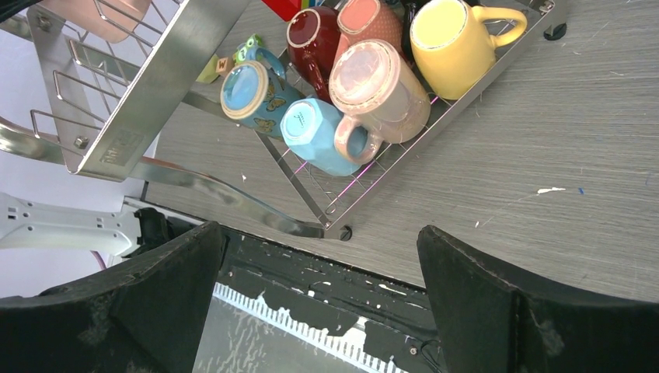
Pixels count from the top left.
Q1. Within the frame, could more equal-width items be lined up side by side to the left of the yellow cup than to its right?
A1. yes

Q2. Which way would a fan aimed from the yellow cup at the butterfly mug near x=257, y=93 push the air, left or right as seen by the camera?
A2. left

